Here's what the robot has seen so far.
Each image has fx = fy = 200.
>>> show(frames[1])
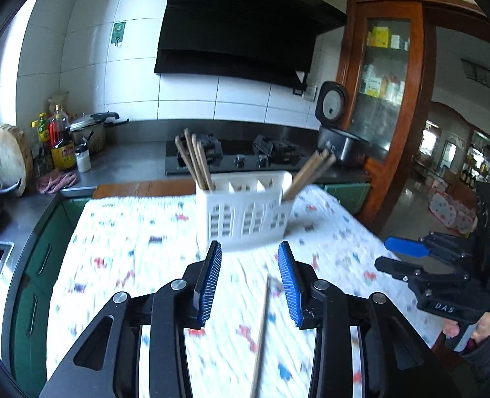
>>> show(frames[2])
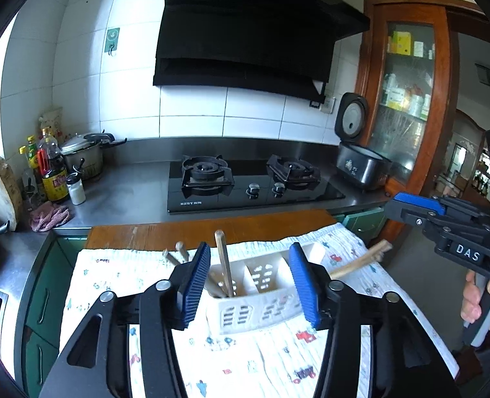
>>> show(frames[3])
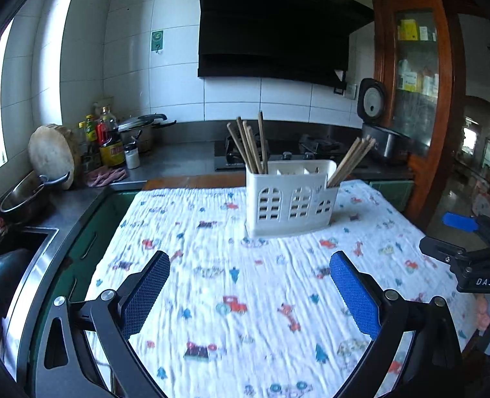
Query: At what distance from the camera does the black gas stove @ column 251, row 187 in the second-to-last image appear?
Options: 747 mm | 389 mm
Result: 747 mm
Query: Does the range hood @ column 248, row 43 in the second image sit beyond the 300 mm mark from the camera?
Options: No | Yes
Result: Yes
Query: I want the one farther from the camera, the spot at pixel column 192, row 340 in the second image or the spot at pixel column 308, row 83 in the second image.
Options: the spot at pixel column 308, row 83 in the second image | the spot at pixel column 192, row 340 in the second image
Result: the spot at pixel column 308, row 83 in the second image
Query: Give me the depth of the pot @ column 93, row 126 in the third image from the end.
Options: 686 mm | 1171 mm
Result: 686 mm
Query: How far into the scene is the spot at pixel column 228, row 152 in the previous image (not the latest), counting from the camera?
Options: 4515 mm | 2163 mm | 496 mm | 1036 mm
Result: 1036 mm
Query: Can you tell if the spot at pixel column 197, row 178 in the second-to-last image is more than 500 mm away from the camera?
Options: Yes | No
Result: Yes
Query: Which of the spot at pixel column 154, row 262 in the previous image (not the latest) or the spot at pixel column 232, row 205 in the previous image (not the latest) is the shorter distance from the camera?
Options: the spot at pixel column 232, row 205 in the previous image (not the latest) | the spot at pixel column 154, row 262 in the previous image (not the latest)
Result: the spot at pixel column 154, row 262 in the previous image (not the latest)
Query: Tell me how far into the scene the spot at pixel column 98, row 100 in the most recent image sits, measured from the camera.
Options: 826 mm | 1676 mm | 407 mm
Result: 826 mm
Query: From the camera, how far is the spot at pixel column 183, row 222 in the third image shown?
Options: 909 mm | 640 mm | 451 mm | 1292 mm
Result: 451 mm
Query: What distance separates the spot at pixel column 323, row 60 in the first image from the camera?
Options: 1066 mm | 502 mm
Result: 1066 mm
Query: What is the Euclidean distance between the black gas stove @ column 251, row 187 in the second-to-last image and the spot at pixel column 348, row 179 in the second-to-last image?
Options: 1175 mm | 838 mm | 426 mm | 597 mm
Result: 597 mm
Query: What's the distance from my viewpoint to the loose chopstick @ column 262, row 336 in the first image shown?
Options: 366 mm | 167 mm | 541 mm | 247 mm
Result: 247 mm
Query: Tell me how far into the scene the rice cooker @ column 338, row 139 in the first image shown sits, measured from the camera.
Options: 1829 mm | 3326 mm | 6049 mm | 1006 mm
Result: 1006 mm
